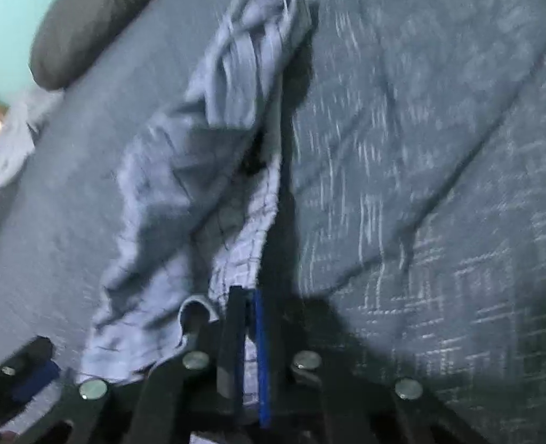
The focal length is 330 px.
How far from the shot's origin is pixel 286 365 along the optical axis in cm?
8.0

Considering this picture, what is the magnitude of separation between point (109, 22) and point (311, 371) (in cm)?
93.4

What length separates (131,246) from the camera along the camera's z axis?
16.1 cm

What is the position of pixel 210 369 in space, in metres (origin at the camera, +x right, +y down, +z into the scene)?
(-0.016, 0.038, 0.078)

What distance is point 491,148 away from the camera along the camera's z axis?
11.2cm

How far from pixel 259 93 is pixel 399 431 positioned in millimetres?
177

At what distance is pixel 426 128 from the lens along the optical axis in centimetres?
13.3

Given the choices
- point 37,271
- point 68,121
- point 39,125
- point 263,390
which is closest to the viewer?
point 263,390

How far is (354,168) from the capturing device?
0.150 metres

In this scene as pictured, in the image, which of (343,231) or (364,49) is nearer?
(343,231)

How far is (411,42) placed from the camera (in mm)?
155

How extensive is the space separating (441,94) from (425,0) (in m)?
0.087

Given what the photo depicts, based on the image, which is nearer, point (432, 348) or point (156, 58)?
point (432, 348)

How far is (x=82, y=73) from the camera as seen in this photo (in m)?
0.843

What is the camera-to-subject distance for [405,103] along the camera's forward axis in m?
0.145

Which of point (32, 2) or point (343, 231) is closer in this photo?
point (343, 231)

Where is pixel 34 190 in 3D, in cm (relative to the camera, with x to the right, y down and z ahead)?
(-56.9, -7.2, 63.5)

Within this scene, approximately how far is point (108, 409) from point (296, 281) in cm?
10.2

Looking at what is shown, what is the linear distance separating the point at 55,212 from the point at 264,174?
0.411 m

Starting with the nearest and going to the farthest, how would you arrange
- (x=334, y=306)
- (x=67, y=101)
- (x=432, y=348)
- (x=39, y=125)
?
(x=432, y=348), (x=334, y=306), (x=67, y=101), (x=39, y=125)

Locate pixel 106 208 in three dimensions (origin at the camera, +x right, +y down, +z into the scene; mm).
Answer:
(-168, -13, 302)

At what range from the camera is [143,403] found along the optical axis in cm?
6.1

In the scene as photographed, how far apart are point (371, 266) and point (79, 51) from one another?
1009 mm
